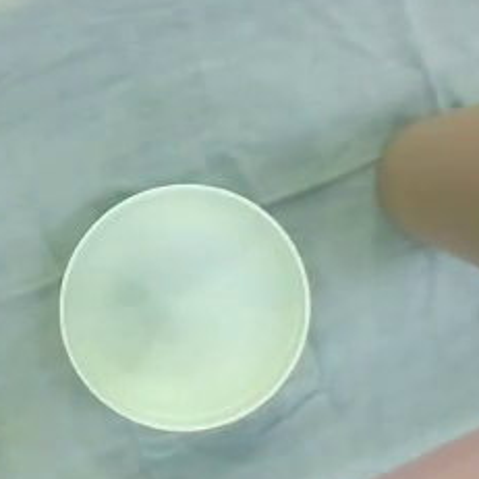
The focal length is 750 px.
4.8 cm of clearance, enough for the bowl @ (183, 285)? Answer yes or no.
no
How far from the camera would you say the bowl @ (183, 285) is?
35.9 cm
